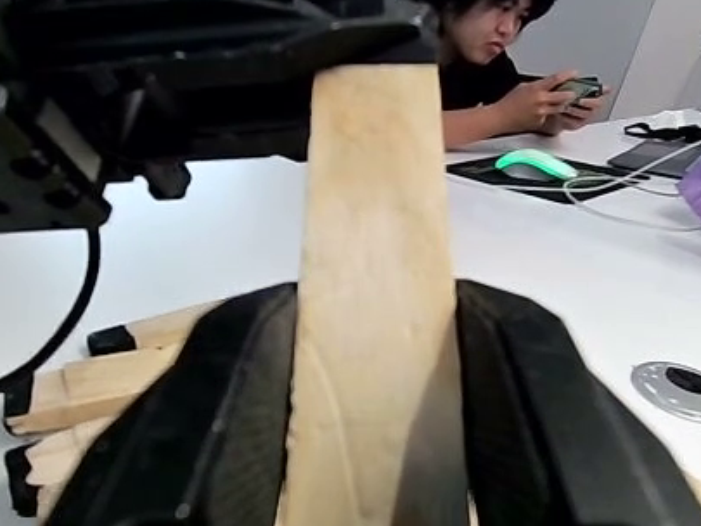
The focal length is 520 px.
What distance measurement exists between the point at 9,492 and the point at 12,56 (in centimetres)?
19.9

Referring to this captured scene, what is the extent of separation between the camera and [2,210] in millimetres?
124

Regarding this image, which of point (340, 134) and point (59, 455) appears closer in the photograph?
point (340, 134)

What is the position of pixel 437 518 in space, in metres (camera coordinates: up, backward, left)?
(-0.037, -0.075, -0.013)

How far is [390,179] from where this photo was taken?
0.10 meters

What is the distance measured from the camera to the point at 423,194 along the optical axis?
0.324 feet

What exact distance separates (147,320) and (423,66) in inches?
10.81

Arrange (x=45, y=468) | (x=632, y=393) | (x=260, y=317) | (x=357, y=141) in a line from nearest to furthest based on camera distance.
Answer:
(x=260, y=317)
(x=357, y=141)
(x=45, y=468)
(x=632, y=393)

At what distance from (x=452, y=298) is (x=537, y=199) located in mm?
662

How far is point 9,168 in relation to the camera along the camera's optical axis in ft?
0.36

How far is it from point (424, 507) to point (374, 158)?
0.206 feet

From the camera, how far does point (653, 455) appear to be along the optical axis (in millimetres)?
56

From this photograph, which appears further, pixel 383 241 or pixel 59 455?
pixel 59 455

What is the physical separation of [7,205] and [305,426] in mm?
90

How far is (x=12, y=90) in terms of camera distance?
100mm

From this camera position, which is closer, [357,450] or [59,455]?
[357,450]

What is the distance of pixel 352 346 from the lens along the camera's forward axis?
0.281ft

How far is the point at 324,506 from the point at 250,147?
8.8 centimetres

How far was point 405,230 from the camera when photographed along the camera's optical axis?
9.5 cm

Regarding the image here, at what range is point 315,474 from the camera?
7.7 centimetres

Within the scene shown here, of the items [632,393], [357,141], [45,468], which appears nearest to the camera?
[357,141]

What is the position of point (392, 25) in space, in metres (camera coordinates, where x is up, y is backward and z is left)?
(0.047, -0.105, -0.008)

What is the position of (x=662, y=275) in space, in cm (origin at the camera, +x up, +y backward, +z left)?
(-1.2, -48.0, -28.8)
